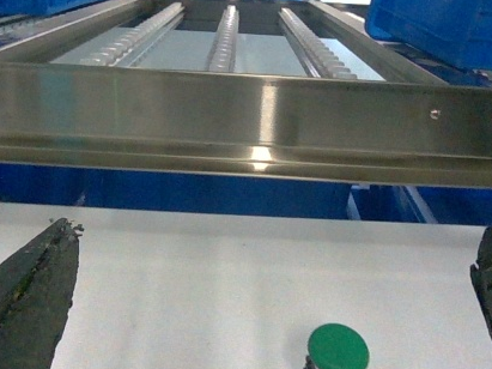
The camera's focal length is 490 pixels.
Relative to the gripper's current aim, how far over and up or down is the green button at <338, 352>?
55 mm right, 196 mm down
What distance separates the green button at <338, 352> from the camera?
297 mm
